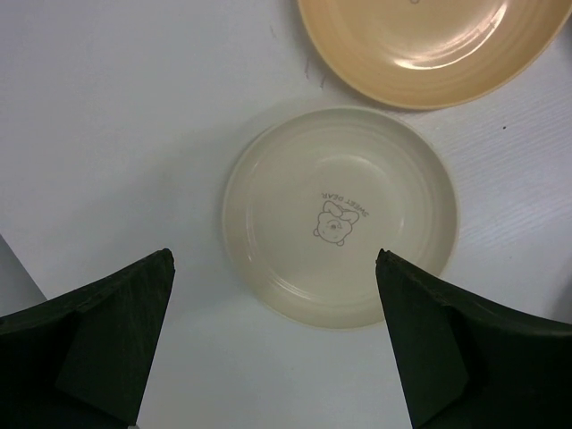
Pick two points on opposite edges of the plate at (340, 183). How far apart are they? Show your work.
True size ≈ 19.4 cm
Edges: (249, 285), (425, 143)
Size in the image = sqrt((425 - 249)^2 + (285 - 143)^2) = 226 px
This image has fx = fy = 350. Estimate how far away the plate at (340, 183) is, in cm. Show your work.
Distance from the camera = focal length * true size / size in the image = 350 * 19.4 / 226 = 30.0 cm
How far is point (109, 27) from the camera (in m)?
0.293
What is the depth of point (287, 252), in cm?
32.8
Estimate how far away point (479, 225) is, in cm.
30.7
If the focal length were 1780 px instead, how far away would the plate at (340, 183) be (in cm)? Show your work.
Distance from the camera = focal length * true size / size in the image = 1780 * 19.4 / 226 = 152.8 cm
